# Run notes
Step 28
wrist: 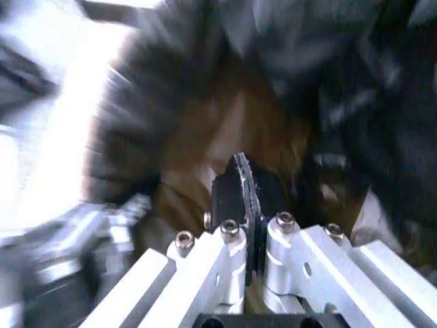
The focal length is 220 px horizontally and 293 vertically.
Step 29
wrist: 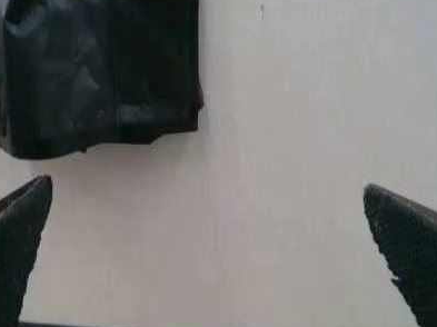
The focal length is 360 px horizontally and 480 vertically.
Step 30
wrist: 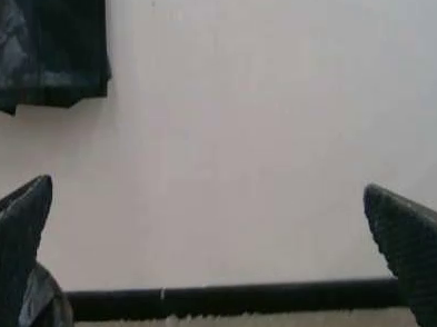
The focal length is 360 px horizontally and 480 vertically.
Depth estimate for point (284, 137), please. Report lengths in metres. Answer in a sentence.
The scene depth at point (284, 137) is 0.643 metres.

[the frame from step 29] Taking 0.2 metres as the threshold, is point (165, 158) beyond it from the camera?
yes

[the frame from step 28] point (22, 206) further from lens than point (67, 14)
no

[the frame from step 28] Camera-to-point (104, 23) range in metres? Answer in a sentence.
The scene depth at point (104, 23) is 0.653 metres.

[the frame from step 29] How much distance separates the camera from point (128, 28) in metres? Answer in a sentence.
The depth of point (128, 28) is 0.386 metres.

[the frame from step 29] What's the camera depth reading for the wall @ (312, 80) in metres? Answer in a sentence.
The camera's distance to the wall @ (312, 80) comes out to 0.450 metres.

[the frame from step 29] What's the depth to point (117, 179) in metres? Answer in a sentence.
Relative to the camera, point (117, 179) sits at a depth of 0.508 metres.

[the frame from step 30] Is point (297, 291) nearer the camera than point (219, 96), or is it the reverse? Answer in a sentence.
Between point (297, 291) and point (219, 96), the one more in the foreground is point (219, 96).

